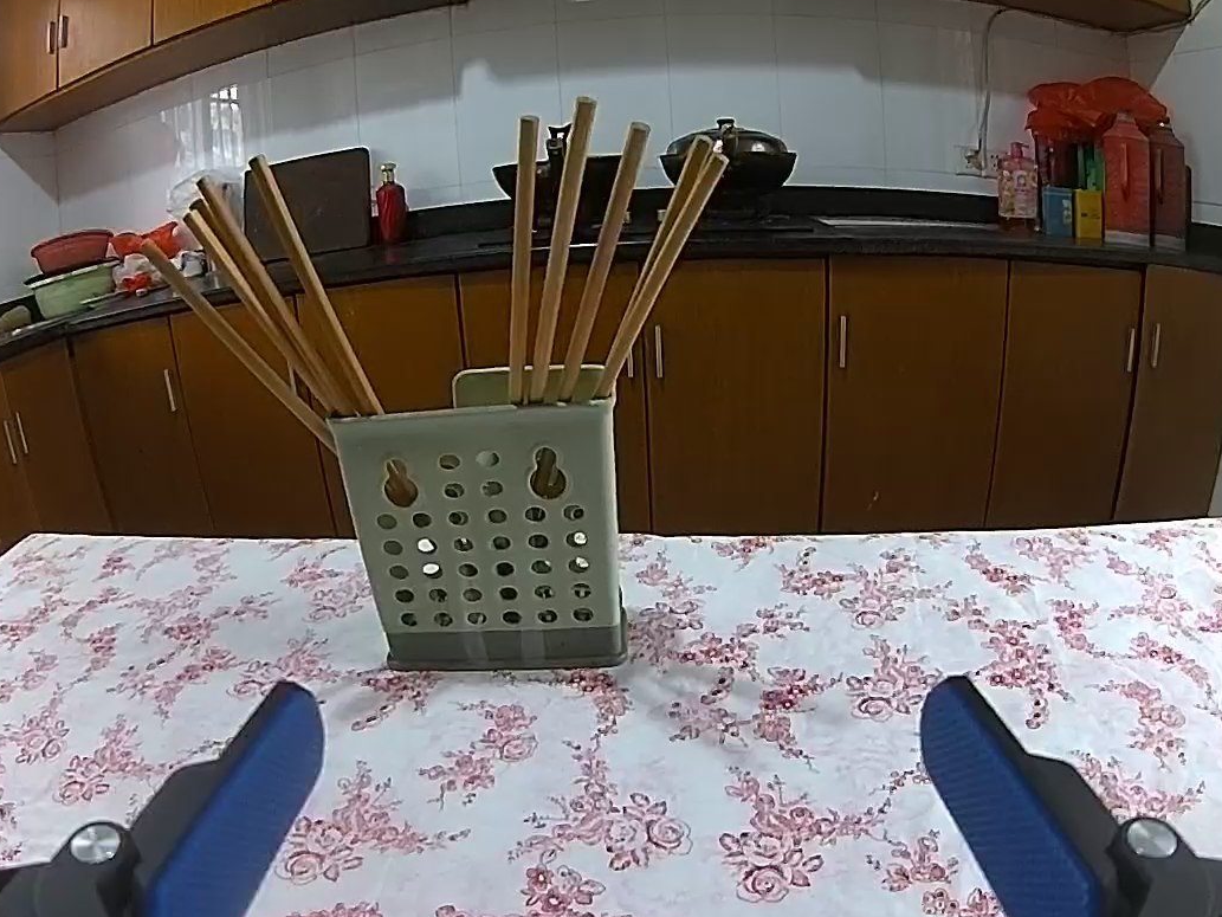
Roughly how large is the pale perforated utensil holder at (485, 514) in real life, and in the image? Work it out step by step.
True span ~ 15.5 cm
Edges: (470, 371), (485, 669)
Span in pixels = sqrt((485 - 470)**2 + (669 - 371)**2) = 298 px
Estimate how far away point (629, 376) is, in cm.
148.4
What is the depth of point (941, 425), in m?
1.49
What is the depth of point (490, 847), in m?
0.26
